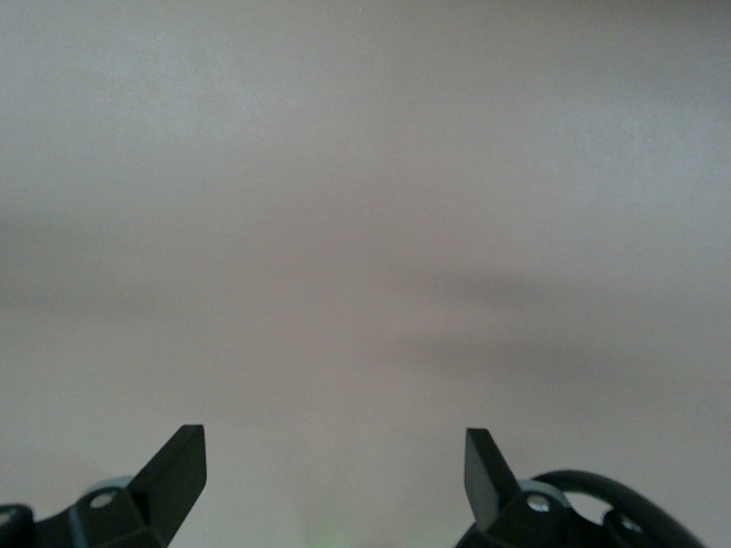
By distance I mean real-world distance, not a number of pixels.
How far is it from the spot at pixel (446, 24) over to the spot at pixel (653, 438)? 59.9cm
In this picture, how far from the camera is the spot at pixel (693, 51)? Its depth is about 48.3cm.
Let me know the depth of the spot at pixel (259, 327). 56.6cm.
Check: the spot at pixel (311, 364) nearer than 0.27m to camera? nope
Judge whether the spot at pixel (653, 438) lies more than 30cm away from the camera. yep
